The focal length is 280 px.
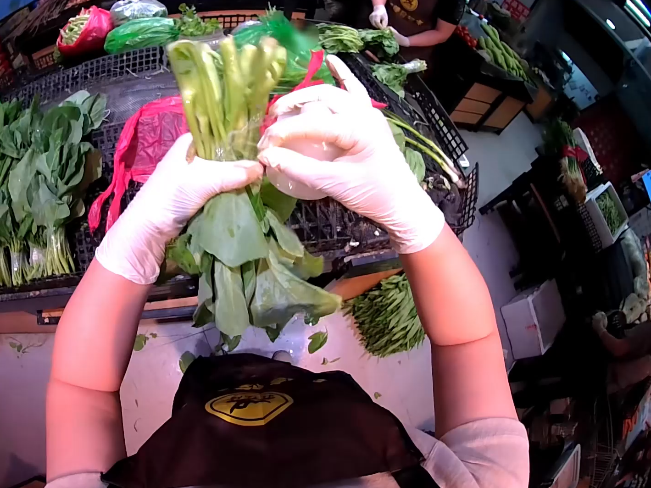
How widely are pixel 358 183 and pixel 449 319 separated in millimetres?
166

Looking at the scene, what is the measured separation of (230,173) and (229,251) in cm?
5.8

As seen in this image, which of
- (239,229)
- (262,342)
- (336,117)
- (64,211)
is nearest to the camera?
(336,117)

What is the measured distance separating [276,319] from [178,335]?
1.07 meters

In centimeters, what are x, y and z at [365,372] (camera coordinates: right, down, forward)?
(21.8, 65.5, 134.1)

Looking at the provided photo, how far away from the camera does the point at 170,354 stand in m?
1.05

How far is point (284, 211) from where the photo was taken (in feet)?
1.10

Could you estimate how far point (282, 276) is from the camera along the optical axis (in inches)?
10.24

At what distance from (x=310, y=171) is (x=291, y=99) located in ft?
0.22

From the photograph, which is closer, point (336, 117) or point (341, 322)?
point (336, 117)

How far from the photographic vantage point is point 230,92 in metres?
0.17

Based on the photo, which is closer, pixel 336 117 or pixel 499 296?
pixel 336 117

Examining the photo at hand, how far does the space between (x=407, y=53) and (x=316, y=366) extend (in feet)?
5.61

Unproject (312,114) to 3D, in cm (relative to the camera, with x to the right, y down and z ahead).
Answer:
(-0.7, -8.8, 17.8)

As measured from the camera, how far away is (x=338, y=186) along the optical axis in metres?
0.19

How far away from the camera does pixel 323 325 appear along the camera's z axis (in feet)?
4.47

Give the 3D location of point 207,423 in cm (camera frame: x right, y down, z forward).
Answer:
(-9.8, 15.8, 19.5)

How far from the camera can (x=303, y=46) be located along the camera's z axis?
0.57 m

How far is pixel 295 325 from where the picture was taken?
1.31m

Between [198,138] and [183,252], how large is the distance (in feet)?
0.32

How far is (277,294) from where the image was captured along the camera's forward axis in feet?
0.91

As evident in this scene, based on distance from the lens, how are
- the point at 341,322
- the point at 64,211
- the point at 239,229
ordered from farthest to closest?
the point at 341,322
the point at 64,211
the point at 239,229
